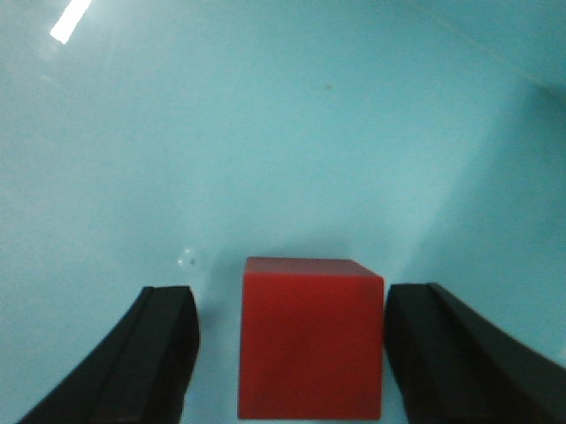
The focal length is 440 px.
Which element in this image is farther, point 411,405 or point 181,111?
point 181,111

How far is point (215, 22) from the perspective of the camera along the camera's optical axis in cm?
15.7

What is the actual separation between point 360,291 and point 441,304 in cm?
2.2

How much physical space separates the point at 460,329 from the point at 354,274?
0.04m

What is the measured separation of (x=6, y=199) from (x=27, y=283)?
0.096 feet

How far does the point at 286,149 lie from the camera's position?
0.16 metres

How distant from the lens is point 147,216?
0.502ft

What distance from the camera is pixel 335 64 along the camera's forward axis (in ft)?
0.53

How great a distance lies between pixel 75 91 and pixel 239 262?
0.08 meters

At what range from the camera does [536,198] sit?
16.5 centimetres

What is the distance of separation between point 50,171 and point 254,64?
0.08m

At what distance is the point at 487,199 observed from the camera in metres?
0.16

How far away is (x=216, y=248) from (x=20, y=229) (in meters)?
0.07

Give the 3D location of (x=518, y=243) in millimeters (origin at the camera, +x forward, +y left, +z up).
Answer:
(164, -87, -17)

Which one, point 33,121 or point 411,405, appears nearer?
point 411,405

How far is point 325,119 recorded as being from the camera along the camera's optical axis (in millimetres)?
159

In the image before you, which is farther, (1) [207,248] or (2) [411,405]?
(1) [207,248]

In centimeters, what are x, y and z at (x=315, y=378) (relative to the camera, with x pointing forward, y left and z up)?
(11.5, -0.8, -4.8)

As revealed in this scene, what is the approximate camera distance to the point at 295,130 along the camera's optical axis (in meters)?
0.16

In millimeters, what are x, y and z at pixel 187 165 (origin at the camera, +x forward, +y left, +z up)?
(155, 34, 11)

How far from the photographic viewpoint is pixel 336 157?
159 mm
